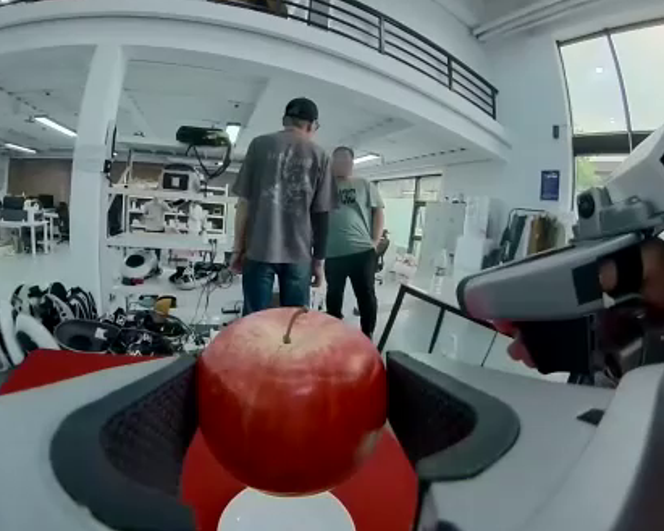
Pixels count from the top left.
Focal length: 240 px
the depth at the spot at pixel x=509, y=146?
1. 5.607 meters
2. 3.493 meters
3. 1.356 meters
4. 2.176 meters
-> 2. 3.493 meters
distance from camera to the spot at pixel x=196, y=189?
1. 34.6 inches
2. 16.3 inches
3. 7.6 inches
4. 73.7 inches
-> 4. 73.7 inches
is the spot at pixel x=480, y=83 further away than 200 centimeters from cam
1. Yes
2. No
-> 1. Yes
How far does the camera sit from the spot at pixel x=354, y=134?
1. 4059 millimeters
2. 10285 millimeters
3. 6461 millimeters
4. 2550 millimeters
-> 1. 4059 millimeters
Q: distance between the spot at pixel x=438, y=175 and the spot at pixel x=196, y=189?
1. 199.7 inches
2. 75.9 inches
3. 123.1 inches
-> 1. 199.7 inches
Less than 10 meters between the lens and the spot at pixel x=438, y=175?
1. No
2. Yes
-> 2. Yes
